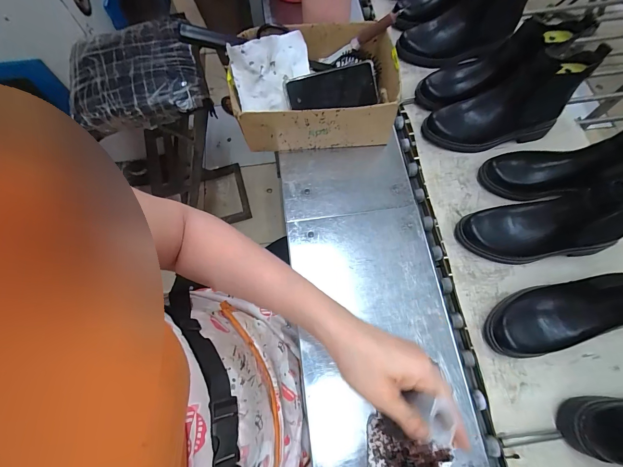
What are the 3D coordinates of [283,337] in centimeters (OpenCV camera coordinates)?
(-4.4, 16.4, 49.2)

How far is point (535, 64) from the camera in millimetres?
506

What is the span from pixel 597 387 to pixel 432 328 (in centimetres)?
25.5

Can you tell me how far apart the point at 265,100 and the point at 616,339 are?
0.687m

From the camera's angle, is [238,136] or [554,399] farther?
[238,136]

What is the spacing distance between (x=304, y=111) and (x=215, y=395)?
40.5 cm

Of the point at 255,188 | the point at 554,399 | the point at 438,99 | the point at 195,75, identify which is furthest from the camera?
the point at 255,188

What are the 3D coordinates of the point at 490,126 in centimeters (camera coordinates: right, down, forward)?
(33.5, -20.0, 58.0)

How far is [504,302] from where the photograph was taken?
0.493 m

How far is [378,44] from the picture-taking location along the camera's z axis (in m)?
0.577

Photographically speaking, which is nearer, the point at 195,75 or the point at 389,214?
the point at 389,214

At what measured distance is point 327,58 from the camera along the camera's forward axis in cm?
59.7

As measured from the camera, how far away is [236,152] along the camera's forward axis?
4.921ft

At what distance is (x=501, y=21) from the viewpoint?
0.627 m

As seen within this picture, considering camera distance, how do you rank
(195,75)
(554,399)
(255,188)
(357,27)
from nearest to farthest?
(554,399)
(357,27)
(195,75)
(255,188)

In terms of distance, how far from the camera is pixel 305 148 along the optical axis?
58.2cm

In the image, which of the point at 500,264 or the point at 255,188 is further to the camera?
the point at 255,188

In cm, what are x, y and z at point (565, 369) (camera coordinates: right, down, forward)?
(38.4, 20.5, 46.8)

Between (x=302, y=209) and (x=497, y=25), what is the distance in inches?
21.96

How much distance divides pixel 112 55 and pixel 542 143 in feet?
3.129

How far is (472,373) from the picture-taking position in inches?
18.83

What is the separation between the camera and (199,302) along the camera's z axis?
15.63 inches

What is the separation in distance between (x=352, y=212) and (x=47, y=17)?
922mm
